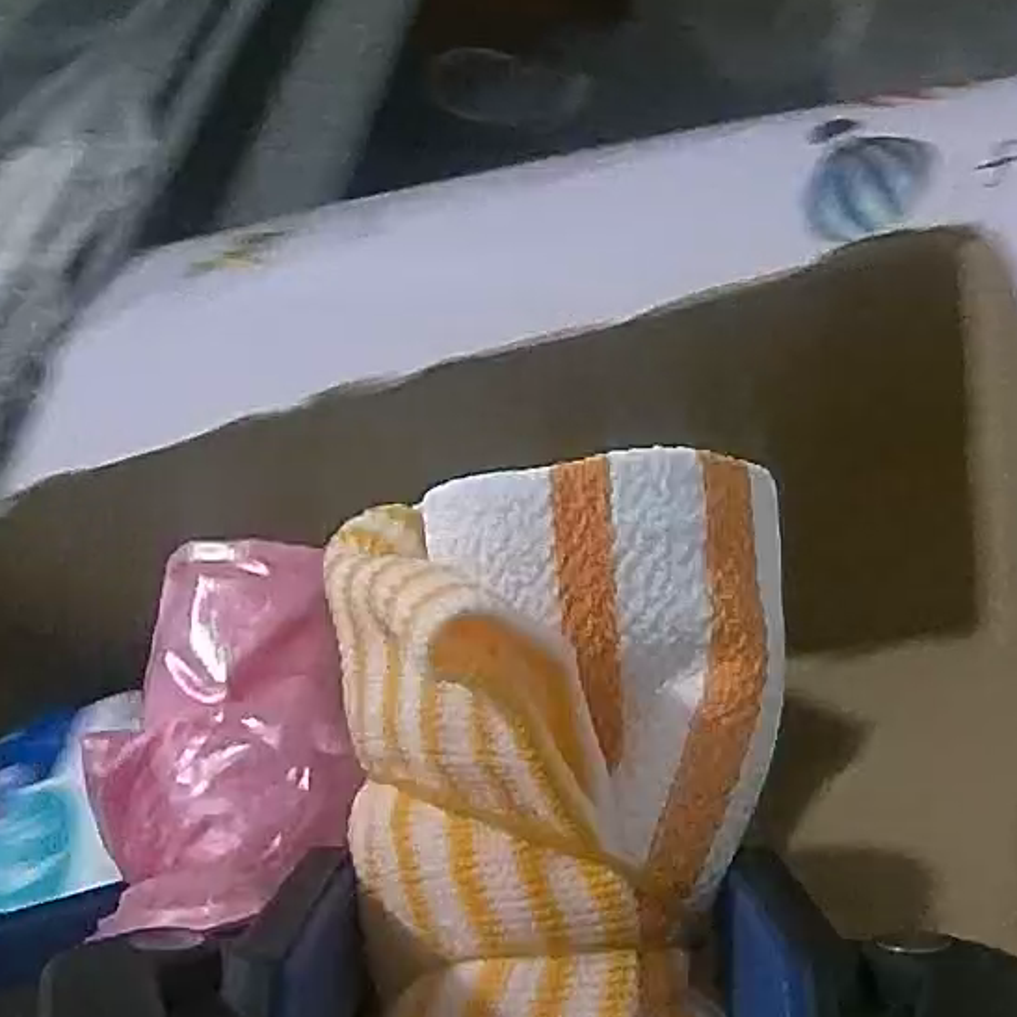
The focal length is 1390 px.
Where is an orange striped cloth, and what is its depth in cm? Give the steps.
Location: (562, 647)
Edges: (352, 847), (731, 856)
Apparent span = sqrt((731 - 352)**2 + (856 - 847)**2) = 379 px
True span ~ 3.5 cm
Distance = focal length * true span / apparent span = 1390 * 3.5 / 379 = 12.8 cm
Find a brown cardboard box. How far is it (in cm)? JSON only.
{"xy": [943, 839], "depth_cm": 26.3}
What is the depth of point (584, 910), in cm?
11.9
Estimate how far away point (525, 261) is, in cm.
43.8
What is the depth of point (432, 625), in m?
0.121
